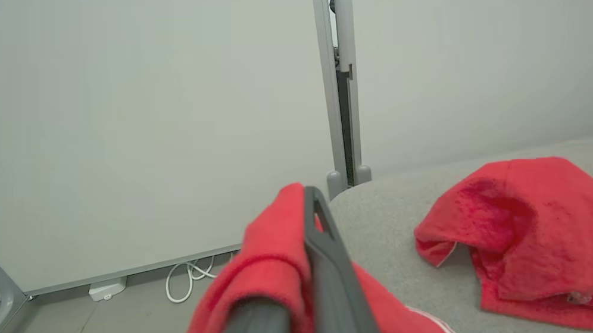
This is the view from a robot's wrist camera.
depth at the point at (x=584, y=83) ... 0.728m
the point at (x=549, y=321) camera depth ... 0.213m
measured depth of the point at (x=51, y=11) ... 0.536m
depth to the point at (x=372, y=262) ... 0.332m
